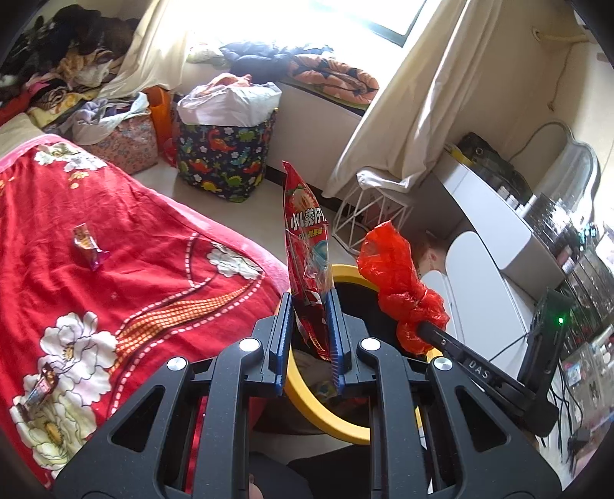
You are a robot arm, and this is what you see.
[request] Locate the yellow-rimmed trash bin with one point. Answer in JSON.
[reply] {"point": [307, 399]}
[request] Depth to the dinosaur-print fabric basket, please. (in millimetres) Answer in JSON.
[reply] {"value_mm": 993}
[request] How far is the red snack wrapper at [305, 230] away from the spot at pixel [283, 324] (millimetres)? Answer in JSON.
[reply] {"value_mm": 47}
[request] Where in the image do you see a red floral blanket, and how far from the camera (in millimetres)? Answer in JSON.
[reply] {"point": [134, 276], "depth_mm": 225}
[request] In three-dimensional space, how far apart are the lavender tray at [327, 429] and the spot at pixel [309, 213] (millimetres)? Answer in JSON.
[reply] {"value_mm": null}
